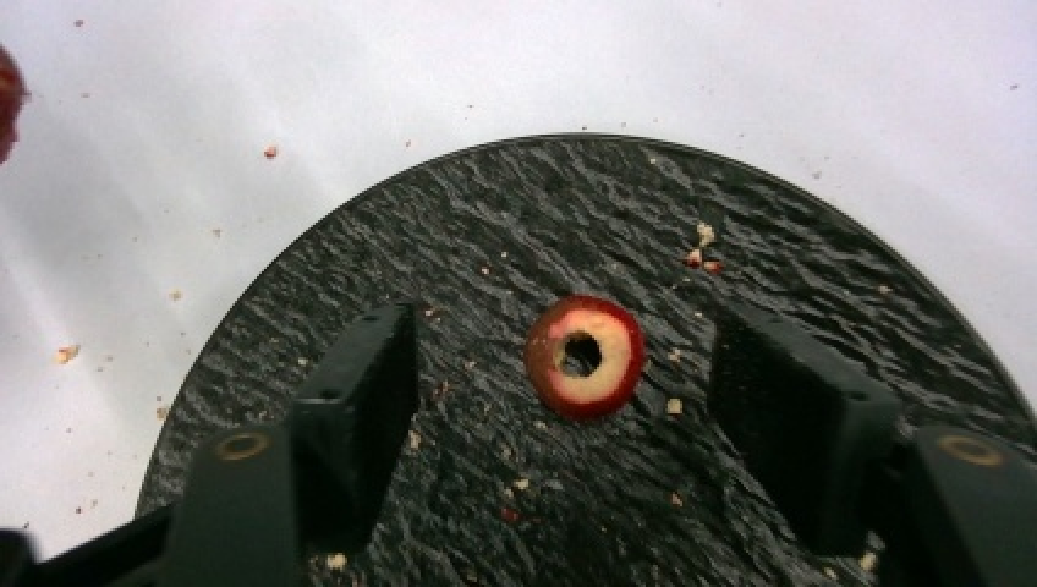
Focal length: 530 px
Compute the position of the red cored fruit slice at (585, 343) relative to the camera in centimeters. Axis convention: x forward, y right, z up.
=> 12.4, 1.6, -1.2
